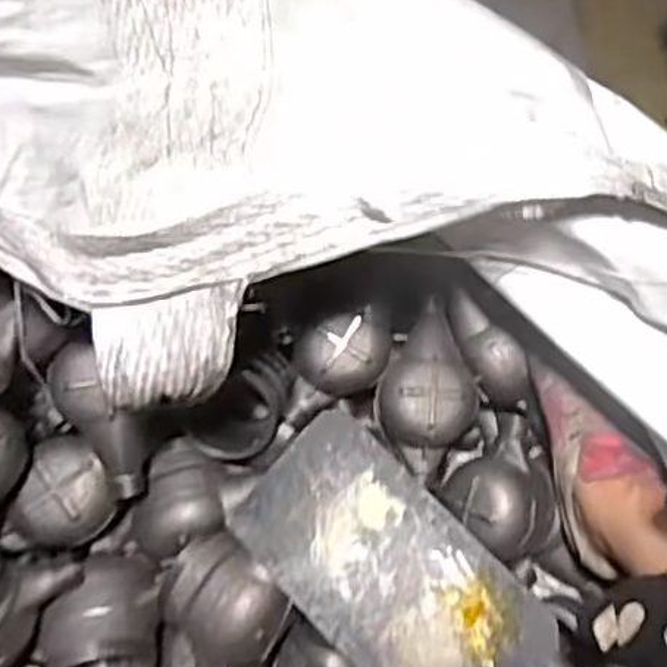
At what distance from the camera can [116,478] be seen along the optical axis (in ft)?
2.321

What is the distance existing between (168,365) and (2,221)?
0.127m

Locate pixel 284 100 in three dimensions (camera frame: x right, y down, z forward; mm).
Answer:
(-30, -150, 548)

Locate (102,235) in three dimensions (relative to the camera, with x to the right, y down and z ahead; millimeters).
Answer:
(-132, -61, 540)

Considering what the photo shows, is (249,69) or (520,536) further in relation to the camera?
(520,536)

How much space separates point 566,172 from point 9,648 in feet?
1.657

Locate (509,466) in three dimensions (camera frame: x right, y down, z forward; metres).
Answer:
(0.143, 0.105, 0.687)

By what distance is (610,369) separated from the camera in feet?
1.919

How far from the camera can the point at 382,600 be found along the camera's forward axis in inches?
25.27

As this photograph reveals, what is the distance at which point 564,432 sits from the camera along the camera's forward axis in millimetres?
648

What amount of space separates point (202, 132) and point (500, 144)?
0.607ft

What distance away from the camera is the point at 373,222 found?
0.516m

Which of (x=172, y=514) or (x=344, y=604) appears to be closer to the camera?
(x=344, y=604)

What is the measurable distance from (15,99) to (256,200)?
0.184 metres

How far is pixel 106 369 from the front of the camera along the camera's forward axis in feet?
1.822

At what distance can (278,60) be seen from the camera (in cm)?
56.5

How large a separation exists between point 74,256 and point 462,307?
1.067ft

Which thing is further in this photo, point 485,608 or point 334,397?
point 334,397

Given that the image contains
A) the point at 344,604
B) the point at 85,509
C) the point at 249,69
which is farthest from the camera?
the point at 85,509

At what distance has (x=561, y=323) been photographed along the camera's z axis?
0.604m

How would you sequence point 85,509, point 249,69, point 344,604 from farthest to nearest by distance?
point 85,509
point 344,604
point 249,69

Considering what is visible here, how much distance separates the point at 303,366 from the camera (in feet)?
2.433

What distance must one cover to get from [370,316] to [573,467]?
209 millimetres
